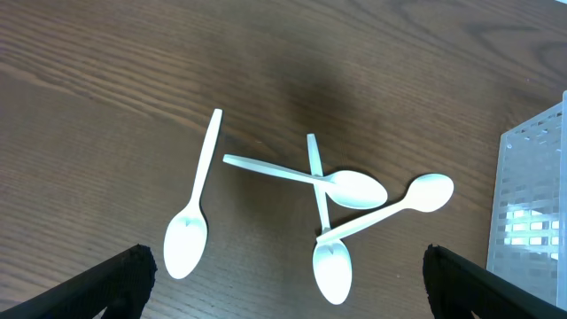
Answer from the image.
### Tell me the along-axis distance from the gripper's tips to the spoon at pixel (186,233). Answer in a sentence.
The forward offset of the spoon at pixel (186,233) from the gripper's fingertips along the gripper's axis is 13.7 cm.

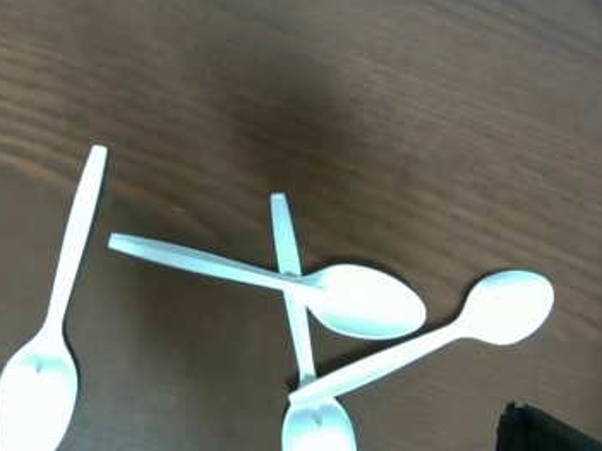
### Tell me the along-axis distance from the gripper's tips to the spoon at pixel (38,383). Answer in a sentence.
The forward offset of the spoon at pixel (38,383) from the gripper's fingertips along the gripper's axis is 13.7 cm.

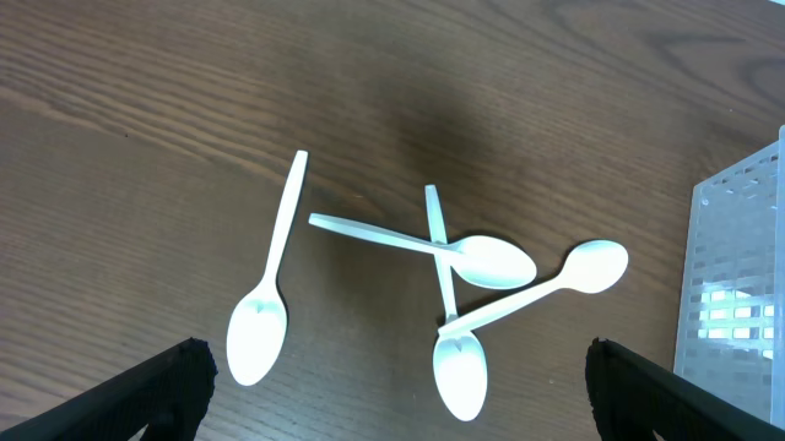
### Tell me the along-axis distance from the gripper's tips to the spoon at pixel (258,322). Answer in a sentence.
The forward offset of the spoon at pixel (258,322) from the gripper's fingertips along the gripper's axis is 13.7 cm.

